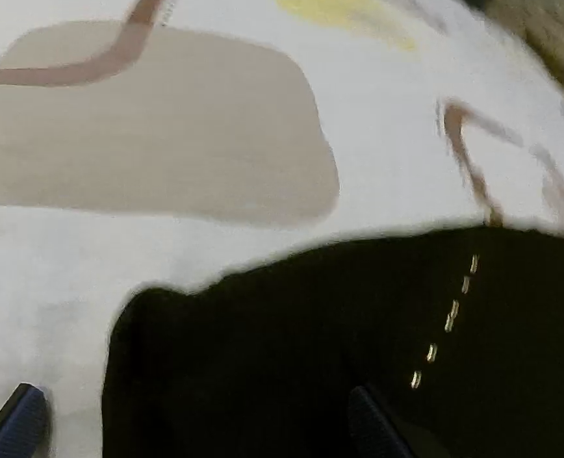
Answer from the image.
Is point (331,76) or is the pants at (388,364) the farther one from the camera? Tell me briefly.

Point (331,76) is the farther one.

What's the z-distance of point (442,388) from the camera? Tell me briefly.

Close to 14.3cm.

Next, the distance between the pants at (388,364) and point (331,76). Tell me briefly.

About 21.6cm, straight-line.

